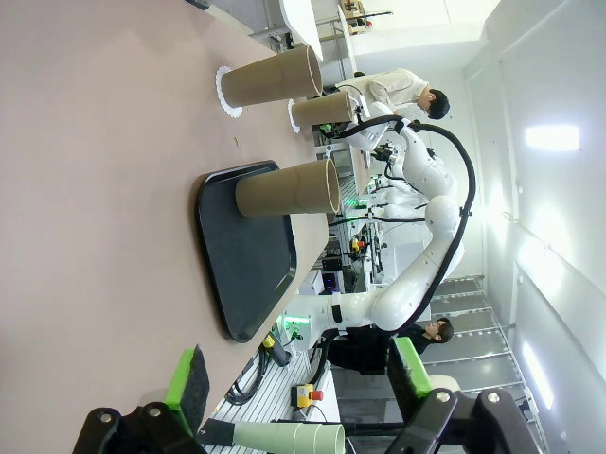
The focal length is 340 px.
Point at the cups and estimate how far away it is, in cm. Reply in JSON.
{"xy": [287, 186], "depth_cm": 51.4}
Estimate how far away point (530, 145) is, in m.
3.08
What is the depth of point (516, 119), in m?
3.36
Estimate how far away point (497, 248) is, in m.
4.41
